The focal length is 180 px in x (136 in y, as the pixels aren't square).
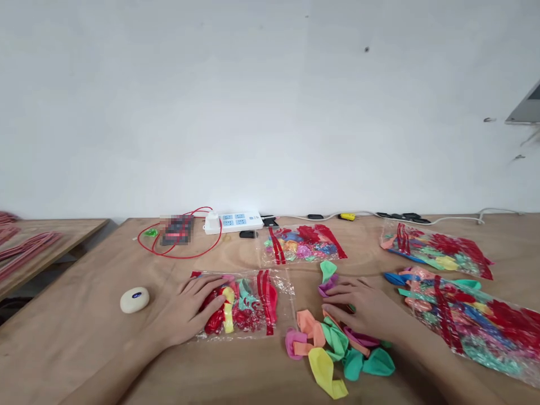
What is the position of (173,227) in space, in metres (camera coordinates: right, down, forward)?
(-0.327, 0.113, 0.592)

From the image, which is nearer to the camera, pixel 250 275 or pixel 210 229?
pixel 250 275

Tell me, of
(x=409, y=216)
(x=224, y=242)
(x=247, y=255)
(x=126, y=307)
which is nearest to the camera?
(x=126, y=307)

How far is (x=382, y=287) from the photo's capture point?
1.412 ft

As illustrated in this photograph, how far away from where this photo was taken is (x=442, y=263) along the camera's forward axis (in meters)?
0.484

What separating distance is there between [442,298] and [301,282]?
282 mm

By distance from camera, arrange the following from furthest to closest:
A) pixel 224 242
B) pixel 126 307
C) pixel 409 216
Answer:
1. pixel 409 216
2. pixel 224 242
3. pixel 126 307

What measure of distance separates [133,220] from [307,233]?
613mm

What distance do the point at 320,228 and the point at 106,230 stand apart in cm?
83.8

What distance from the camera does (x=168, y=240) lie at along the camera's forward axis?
543 millimetres

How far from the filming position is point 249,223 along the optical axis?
1.951 feet

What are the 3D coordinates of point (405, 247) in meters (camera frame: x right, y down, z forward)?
(0.375, 0.164, 0.510)

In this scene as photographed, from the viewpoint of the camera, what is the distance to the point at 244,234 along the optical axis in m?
0.566

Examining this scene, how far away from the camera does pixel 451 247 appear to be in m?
0.512

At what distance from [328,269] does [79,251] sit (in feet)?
3.356

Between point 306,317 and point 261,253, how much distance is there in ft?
0.662

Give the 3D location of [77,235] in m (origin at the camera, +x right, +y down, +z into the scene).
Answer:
(-0.615, 0.139, 0.548)

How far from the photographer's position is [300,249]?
499 millimetres

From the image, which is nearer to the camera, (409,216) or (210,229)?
(210,229)

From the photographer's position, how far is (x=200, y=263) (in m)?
0.471

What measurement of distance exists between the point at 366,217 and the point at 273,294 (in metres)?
0.505

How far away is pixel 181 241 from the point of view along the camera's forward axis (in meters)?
0.563
